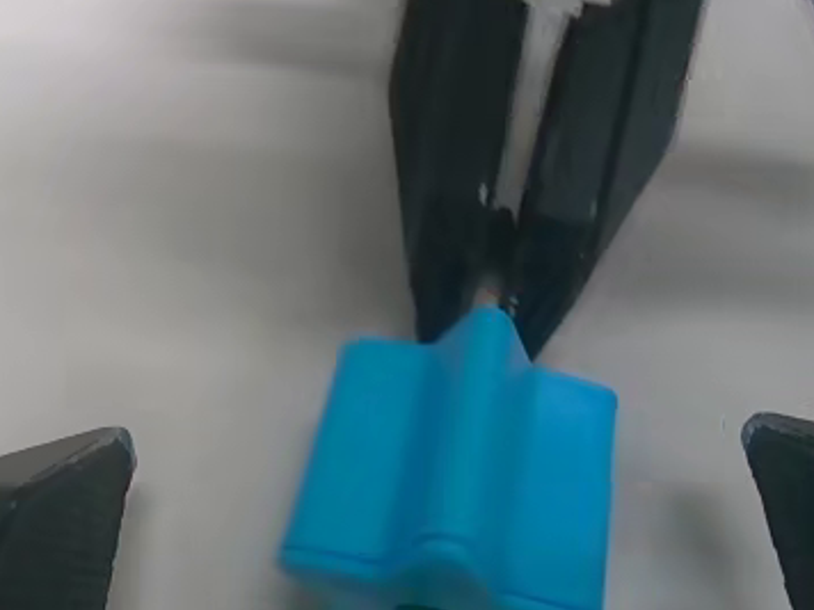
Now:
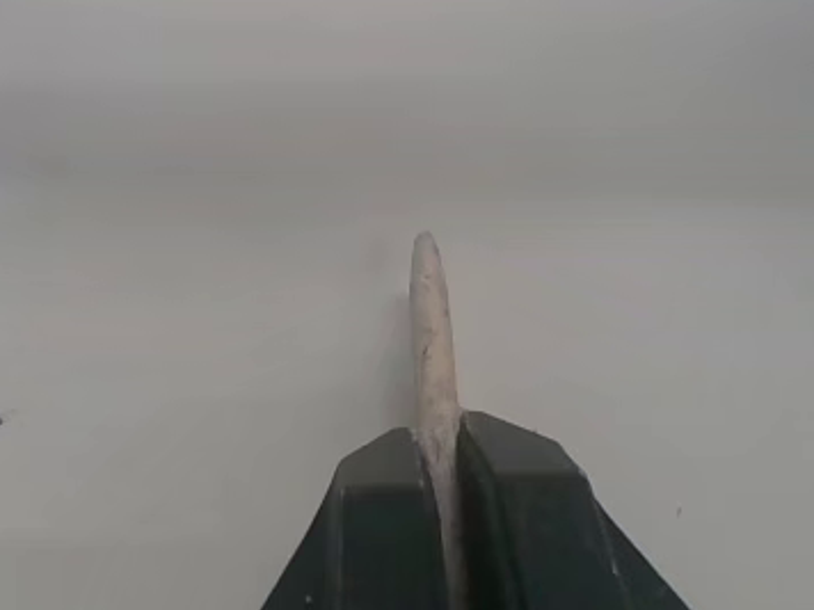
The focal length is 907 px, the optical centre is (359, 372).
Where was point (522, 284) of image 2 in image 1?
hidden
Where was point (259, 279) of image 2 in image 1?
hidden
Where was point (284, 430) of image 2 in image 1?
out of view
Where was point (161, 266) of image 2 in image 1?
out of view
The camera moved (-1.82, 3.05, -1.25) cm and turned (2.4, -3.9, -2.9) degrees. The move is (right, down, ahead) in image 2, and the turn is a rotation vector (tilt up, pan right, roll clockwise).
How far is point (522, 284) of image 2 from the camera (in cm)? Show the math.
Match in image 1: hidden, so can't triangulate
Estimated depth ≈ 12.8 cm
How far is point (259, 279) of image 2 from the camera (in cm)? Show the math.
Match in image 1: hidden, so can't triangulate
Estimated depth ≈ 12.9 cm
